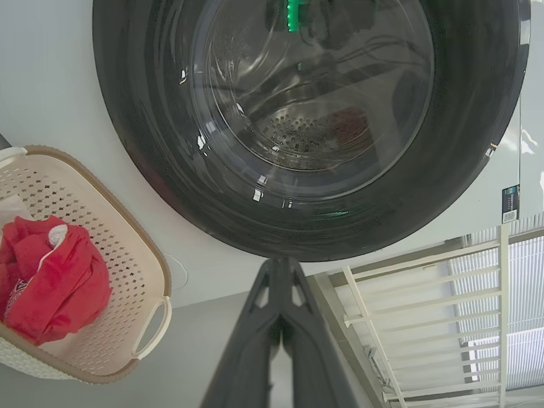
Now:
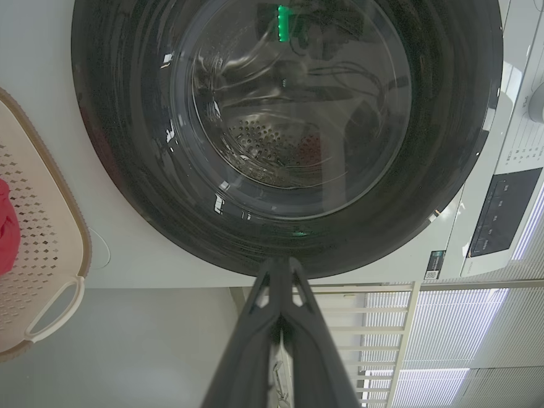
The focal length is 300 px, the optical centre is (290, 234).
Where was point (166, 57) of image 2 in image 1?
[182, 73]
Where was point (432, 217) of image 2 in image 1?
[489, 152]
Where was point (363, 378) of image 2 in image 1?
[467, 349]
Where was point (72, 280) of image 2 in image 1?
[159, 301]
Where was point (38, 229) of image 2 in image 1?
[123, 264]
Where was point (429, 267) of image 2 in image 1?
[505, 208]
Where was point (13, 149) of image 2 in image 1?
[85, 200]
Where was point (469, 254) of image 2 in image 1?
out of view
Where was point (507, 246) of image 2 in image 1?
out of view
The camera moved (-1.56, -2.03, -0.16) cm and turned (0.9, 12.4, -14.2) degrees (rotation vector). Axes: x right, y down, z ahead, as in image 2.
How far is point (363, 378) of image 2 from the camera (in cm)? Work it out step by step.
Match in image 1: (467, 349)
Lens distortion: small
Without the rotation = (467, 349) rotated by (-0.9, -12.4, 14.2) degrees = (359, 374)
Disparity in x = 359 - 363 = -4 px, too small to triangulate
Estimated depth ~ 221.7 cm
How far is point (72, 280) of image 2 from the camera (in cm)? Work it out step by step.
Match in image 1: (159, 301)
Lens distortion: too large to triangulate
Estimated depth ~ 46.8 cm
